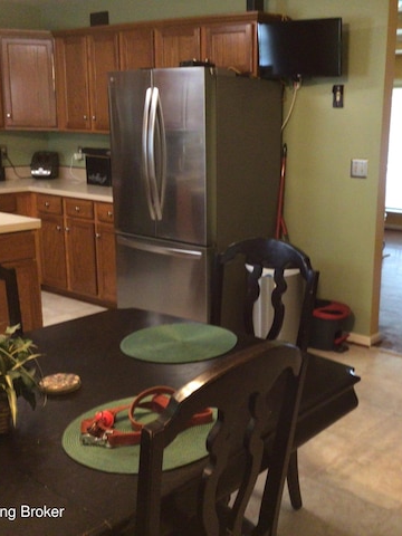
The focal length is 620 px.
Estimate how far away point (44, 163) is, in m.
5.672
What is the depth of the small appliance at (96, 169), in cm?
528.5
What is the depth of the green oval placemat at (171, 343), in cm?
190.5
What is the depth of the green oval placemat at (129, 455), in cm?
127.9
